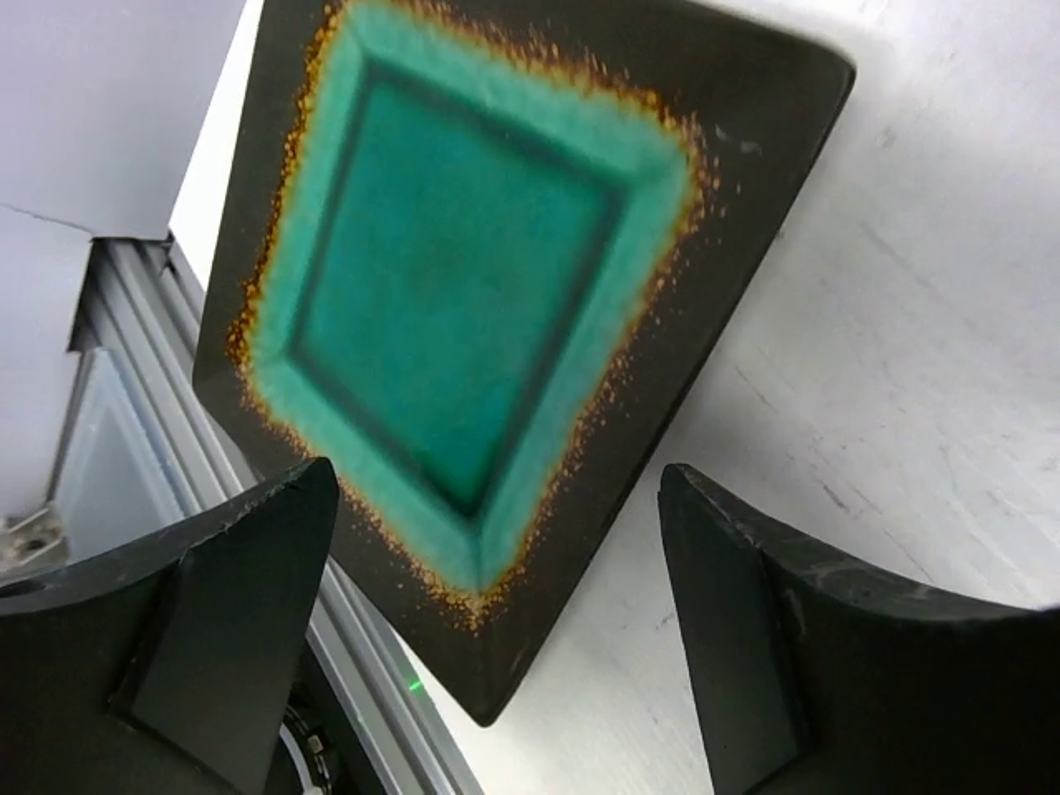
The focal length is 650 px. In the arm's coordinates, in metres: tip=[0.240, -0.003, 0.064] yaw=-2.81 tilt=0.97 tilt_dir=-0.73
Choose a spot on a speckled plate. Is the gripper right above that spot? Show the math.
Speckled plate: at (505, 211)
Spot straight below the gripper: (581, 454)
Offset right in the picture: about -0.027 m
Offset up in the picture: about 0.070 m
Picture right, in the arm's axes = (cos(yaw), sin(yaw)) = (cos(-2.81), sin(-2.81)) = (-0.946, -0.326)
Picture up, in the arm's axes = (-sin(yaw), cos(yaw)) = (0.326, -0.946)
Move = offset right * picture right + offset up * picture up = -0.027 * (-0.946, -0.326) + 0.070 * (0.326, -0.946) = (0.048, -0.057) m
Target = tip + move = (0.240, -0.003) + (0.048, -0.057) = (0.288, -0.060) m
Distance to move = sqrt(0.048^2 + (-0.057)^2) = 0.075 m
Lined up (within 0.02 m)? 0.075 >= 0.02, so no
